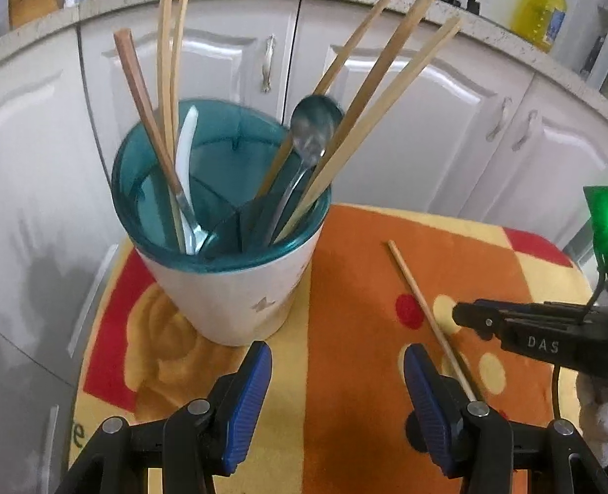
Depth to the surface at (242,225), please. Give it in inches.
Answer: 7 in
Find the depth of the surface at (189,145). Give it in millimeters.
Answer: 181 mm
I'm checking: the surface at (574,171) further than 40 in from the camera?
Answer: no
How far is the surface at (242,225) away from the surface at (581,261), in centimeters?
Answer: 106 cm
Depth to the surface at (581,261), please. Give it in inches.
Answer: 27 in
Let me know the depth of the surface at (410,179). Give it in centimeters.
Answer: 63 cm
